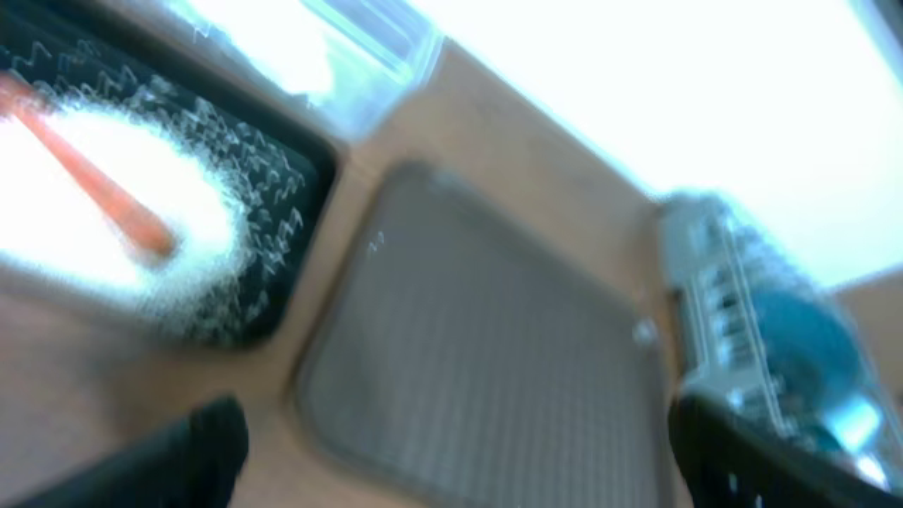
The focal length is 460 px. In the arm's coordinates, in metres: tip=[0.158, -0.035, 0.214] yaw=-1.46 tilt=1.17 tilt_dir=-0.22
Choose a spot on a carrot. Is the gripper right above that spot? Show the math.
Carrot: pixel (136, 220)
Spot straight below the gripper: (195, 505)
Gap right in the picture ≈ -0.079 m
Gap up in the picture ≈ 0.136 m
Picture right, in the arm's axes = (cos(yaw), sin(yaw)) = (cos(-1.46), sin(-1.46)) = (0.111, -0.994)
Picture up, in the arm's axes = (-sin(yaw), cos(yaw)) = (0.994, 0.111)
Move = gap right × picture right + gap up × picture up = -0.079 × (0.111, -0.994) + 0.136 × (0.994, 0.111) = (0.126, 0.094) m
Goal = tip + move = (0.158, -0.035) + (0.126, 0.094) = (0.284, 0.059) m
Distance to move = √(0.126² + 0.094²) = 0.157 m
Lined up (within 0.02 m)? 0.157 ≥ 0.02, so no
